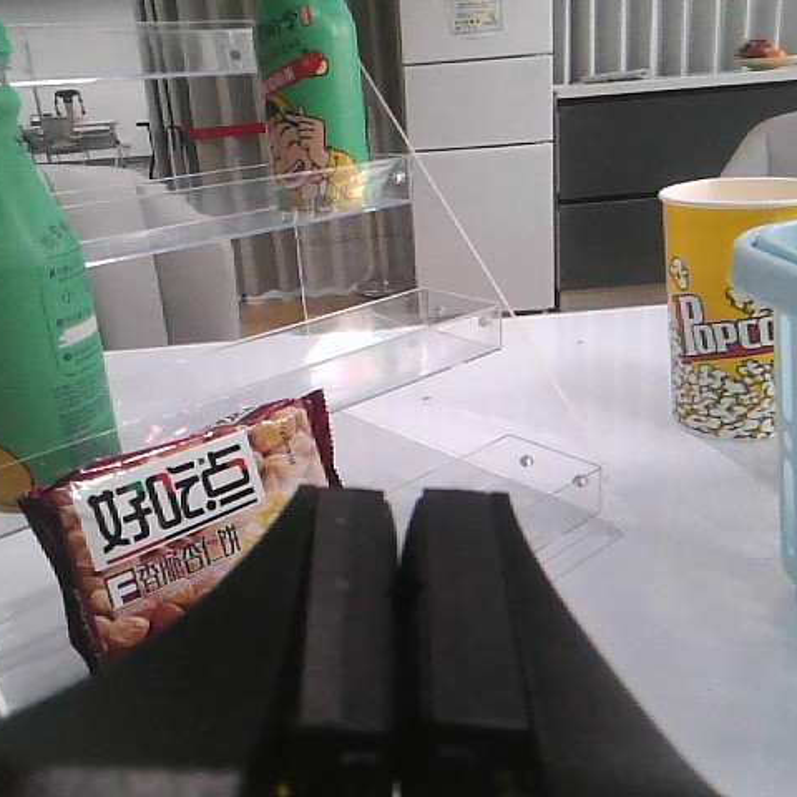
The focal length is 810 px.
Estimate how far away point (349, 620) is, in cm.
8.3
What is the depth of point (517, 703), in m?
0.071
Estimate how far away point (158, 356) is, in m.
0.908
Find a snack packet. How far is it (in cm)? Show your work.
Position in the image: (141, 530)
Opposite edges: (60, 581), (333, 459)
Span in the image = sqrt((333 - 60)**2 + (581 - 459)**2) = 299 px
True span ~ 13.1 cm
Depth = focal length * true span / span in the image = 810 * 13.1 / 299 = 35.5 cm
